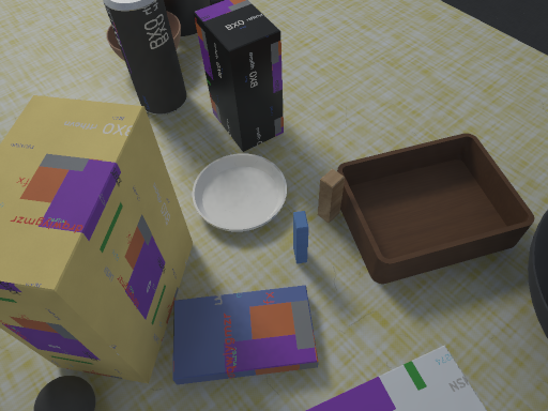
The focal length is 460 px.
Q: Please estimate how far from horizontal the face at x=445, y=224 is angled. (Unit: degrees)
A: 0
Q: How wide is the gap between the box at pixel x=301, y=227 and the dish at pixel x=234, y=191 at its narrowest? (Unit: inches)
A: 1.2
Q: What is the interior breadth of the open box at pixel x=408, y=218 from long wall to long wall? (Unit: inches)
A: 3.9
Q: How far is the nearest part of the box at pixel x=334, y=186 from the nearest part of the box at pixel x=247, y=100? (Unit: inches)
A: 4.0
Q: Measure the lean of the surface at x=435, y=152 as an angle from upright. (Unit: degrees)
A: 0
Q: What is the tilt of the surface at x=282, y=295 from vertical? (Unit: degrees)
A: 90
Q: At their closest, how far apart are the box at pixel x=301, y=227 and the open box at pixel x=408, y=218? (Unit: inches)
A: 1.8
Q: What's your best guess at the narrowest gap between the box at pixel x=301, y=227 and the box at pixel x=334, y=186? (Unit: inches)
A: 1.3
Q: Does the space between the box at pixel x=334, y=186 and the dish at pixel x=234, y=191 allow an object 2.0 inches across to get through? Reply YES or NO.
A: NO
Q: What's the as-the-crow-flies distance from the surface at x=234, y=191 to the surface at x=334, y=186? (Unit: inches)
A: 4.3
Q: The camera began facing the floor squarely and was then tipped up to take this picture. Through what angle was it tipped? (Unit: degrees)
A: 35
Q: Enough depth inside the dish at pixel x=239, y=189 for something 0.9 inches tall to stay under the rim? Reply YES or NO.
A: NO
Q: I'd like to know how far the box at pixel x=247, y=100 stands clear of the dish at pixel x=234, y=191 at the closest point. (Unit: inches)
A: 0.5
